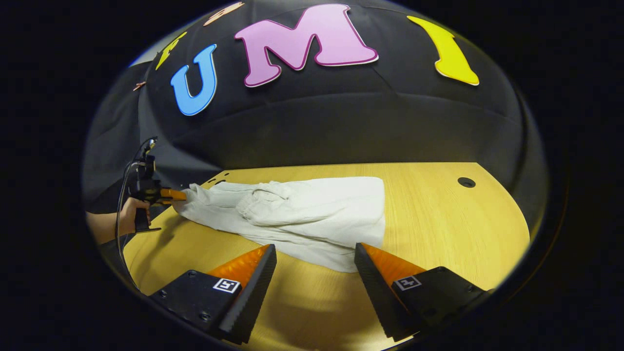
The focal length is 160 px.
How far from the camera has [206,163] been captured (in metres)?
0.69

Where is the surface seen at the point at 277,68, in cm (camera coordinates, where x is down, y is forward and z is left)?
(-33.6, 30.7, 9.6)

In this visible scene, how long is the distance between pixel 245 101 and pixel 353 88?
319 mm

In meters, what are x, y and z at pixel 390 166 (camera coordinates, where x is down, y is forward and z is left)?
(-0.041, 0.410, -0.224)

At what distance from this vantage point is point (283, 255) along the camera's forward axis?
217 millimetres

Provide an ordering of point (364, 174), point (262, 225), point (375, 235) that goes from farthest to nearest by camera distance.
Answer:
point (364, 174) → point (262, 225) → point (375, 235)

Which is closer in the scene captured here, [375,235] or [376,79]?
[375,235]

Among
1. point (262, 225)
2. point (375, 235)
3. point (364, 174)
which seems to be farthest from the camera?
point (364, 174)

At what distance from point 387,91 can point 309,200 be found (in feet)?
1.12

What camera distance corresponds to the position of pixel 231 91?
1.222 feet

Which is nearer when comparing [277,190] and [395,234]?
[395,234]

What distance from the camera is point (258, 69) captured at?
313mm

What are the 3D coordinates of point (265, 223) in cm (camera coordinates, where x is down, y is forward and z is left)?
(9.1, 26.4, 8.6)

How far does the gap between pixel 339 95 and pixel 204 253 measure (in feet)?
1.68

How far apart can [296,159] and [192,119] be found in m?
0.51

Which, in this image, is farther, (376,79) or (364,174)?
(364,174)

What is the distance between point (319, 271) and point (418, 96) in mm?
460

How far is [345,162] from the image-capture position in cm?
48.0

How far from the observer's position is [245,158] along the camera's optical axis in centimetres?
58.4

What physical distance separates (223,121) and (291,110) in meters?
0.28

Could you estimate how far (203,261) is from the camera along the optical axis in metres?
0.21

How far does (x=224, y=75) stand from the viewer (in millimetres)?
331

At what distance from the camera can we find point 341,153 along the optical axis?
1.515 feet
